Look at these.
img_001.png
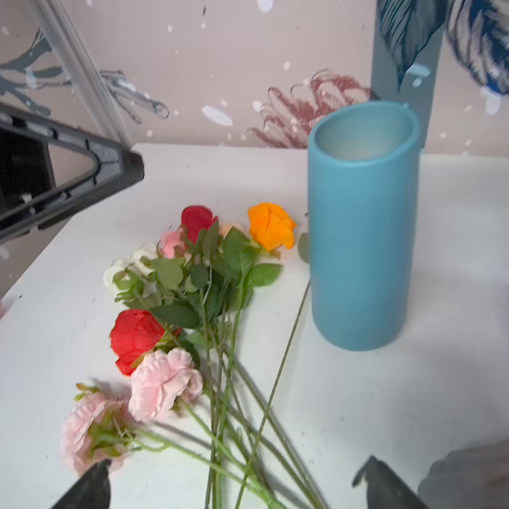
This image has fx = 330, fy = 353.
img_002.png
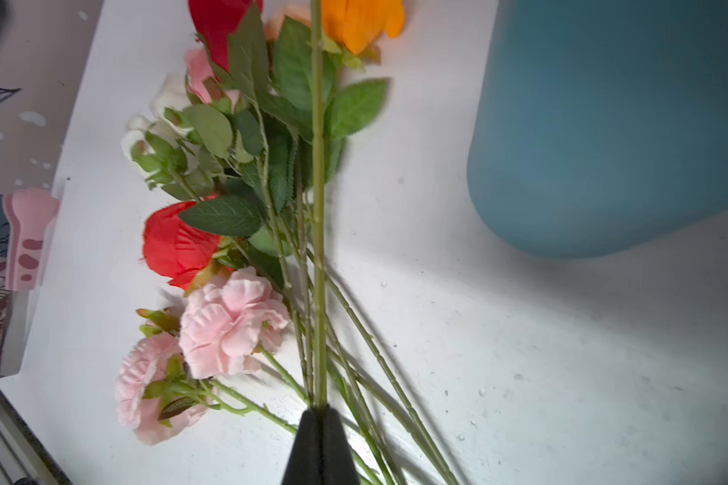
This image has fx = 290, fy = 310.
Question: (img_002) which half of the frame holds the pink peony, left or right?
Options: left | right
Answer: left

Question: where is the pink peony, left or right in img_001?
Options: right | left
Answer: left

